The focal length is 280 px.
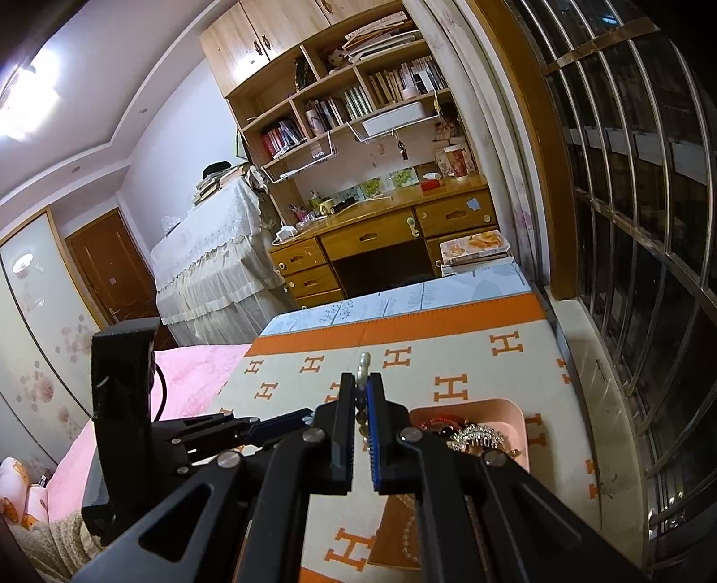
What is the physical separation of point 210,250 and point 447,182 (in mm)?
1492

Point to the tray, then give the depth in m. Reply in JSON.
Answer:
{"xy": [501, 411], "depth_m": 0.250}

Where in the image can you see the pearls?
(364,361)

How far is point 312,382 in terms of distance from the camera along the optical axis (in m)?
0.468

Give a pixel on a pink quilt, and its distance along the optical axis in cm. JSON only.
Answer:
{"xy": [188, 381], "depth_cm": 94.9}

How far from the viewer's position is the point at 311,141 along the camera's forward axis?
4.128 feet

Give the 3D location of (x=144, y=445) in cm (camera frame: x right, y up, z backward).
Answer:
(-9.4, -6.0, -8.1)

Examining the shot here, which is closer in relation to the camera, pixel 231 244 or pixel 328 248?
pixel 328 248

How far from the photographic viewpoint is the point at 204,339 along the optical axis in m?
1.923

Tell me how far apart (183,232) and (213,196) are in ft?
1.559

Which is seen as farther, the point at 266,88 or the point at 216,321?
the point at 216,321

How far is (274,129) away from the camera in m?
1.384

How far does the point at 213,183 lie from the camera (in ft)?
5.041

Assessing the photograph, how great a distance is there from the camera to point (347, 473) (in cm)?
6.5

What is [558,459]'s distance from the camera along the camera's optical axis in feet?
0.626

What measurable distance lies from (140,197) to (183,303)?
5.433 ft

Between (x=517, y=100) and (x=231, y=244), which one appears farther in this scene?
(x=231, y=244)

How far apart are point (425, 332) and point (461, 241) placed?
631mm

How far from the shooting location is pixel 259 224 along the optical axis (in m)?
1.511

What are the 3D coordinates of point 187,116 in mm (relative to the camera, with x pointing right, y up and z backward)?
(-1448, 1616, -1529)
